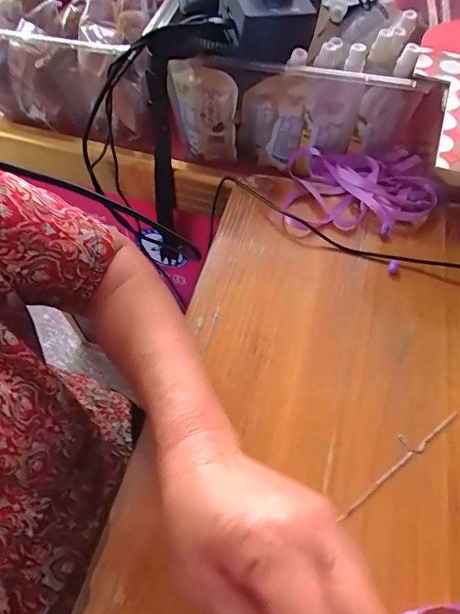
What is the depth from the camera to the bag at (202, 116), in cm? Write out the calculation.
Edge pixels: (196, 58), (196, 159)
Physical span parallel to the image plane ~ 12.0 cm
Span in the image = 159 - 58 = 101 px
Focal length ~ 420 px
Depth = focal length * physical span / span in the image = 420 * 12.0 / 101 = 49.9 cm
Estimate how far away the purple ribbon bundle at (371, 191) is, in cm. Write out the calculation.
Edge pixels: (284, 200), (437, 203)
Physical span parallel to the image plane ~ 16.4 cm
Span in the image = sqrt((437 - 284)**2 + (203 - 200)**2) = 153 px
Depth = focal length * physical span / span in the image = 420 * 16.4 / 153 = 45.0 cm
